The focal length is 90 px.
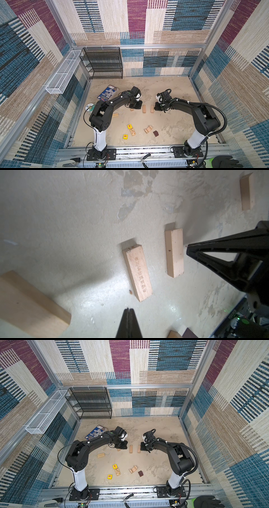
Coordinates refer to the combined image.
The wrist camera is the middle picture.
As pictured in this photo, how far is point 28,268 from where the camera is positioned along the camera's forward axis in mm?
93

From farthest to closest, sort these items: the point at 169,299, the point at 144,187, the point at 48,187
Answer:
the point at 169,299 → the point at 144,187 → the point at 48,187

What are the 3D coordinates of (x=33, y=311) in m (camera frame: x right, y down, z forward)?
(-0.089, 0.053, 0.088)

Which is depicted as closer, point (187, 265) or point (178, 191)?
point (178, 191)

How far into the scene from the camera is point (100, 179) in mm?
108

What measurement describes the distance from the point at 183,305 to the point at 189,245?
0.130m

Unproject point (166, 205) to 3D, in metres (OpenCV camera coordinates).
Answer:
(0.059, -0.068, 0.149)

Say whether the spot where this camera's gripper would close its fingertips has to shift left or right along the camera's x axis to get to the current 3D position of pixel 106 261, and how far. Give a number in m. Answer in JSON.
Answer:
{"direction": "left", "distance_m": 0.029}

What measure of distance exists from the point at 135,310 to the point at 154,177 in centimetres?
19.2

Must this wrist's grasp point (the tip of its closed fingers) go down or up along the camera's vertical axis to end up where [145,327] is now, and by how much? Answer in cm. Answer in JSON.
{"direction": "down", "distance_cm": 7.7}

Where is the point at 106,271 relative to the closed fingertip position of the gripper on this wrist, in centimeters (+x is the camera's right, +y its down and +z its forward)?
(-2.9, -2.6, 3.2)

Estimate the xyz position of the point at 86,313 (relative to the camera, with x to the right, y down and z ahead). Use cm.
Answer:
(-5.6, 7.6, 12.2)

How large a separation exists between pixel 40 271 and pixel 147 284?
12.7 centimetres

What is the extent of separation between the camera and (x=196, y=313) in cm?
23.0

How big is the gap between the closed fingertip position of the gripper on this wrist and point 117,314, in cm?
6.3

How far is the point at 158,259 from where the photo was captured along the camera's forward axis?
0.158m

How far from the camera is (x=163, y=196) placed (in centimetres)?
14.5

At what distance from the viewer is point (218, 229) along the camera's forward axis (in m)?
0.219

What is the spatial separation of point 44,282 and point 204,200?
0.281m

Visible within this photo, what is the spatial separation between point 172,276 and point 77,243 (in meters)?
0.155

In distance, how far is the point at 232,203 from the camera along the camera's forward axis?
22.8 centimetres

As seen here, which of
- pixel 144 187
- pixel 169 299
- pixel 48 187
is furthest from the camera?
pixel 169 299

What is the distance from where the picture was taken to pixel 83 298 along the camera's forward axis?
0.389 ft

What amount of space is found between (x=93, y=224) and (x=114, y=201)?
3.7 centimetres

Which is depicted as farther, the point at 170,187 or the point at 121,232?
the point at 170,187

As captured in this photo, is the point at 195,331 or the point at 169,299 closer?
the point at 169,299

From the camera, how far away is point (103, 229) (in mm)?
117
